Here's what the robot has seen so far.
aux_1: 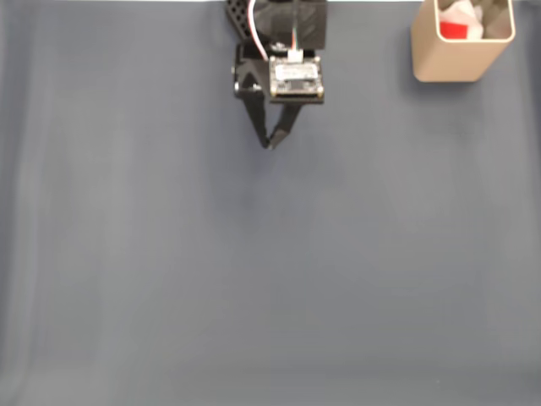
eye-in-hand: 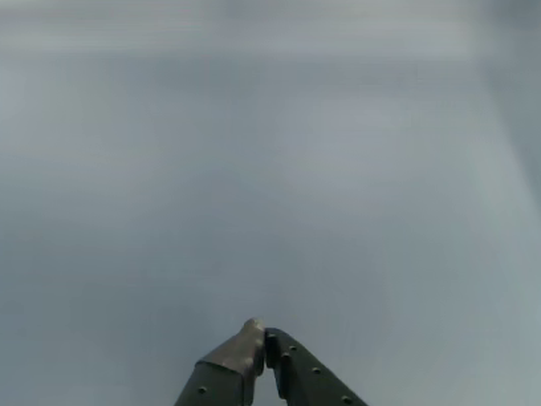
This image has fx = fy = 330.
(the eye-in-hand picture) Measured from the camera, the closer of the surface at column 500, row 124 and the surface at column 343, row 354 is the surface at column 343, row 354.
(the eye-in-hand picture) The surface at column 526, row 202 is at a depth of 27.8 cm.
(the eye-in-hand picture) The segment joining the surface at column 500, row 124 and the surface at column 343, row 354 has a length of 22.5 cm.
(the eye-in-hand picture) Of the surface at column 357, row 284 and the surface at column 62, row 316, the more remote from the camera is the surface at column 357, row 284.
